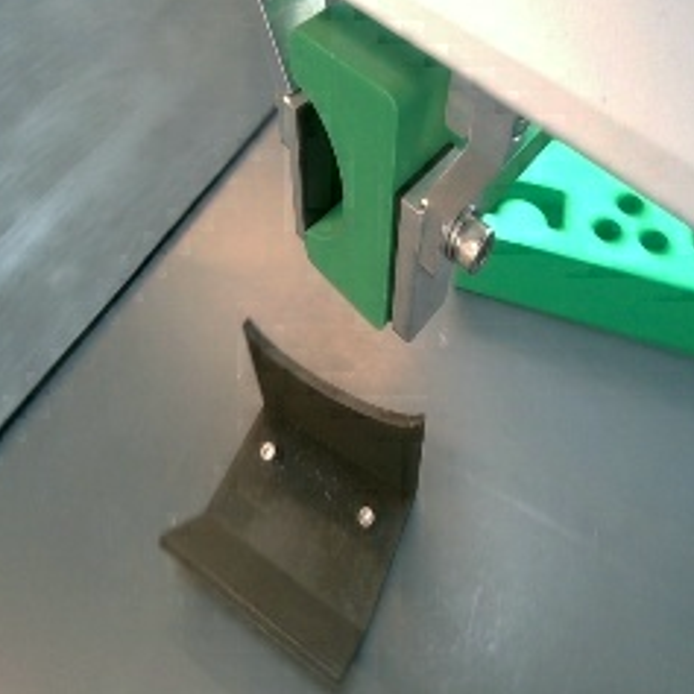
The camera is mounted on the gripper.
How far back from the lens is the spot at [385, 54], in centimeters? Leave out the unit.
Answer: 10.2
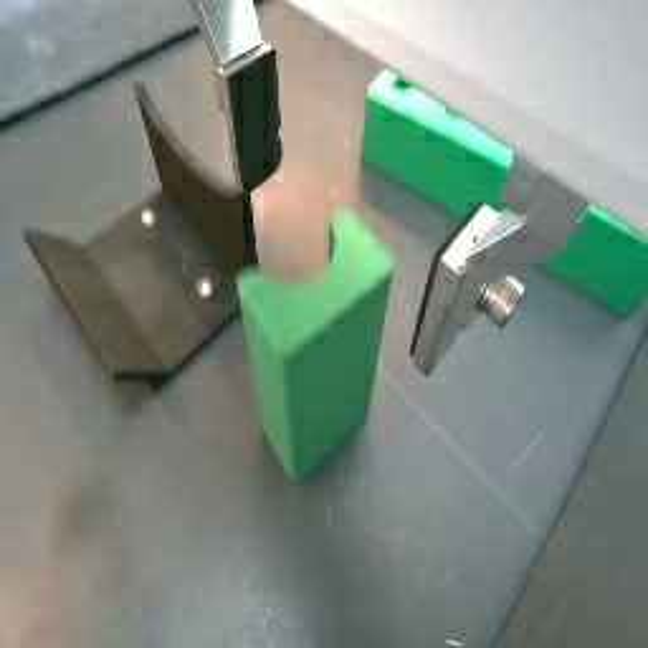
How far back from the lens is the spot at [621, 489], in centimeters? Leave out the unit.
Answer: 20.3
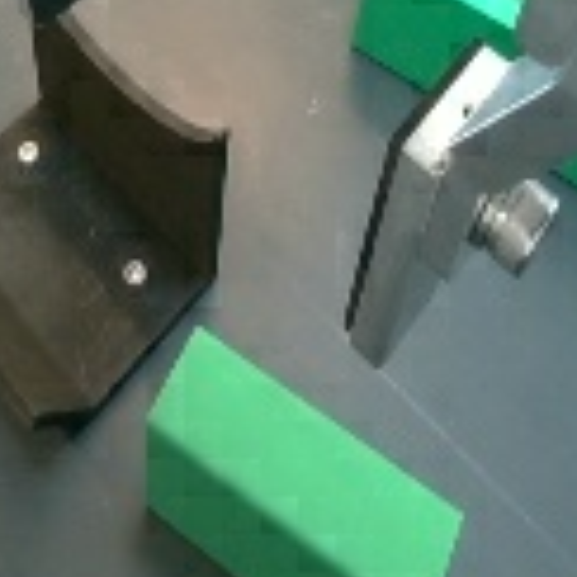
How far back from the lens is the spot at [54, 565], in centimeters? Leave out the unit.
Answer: 27.6
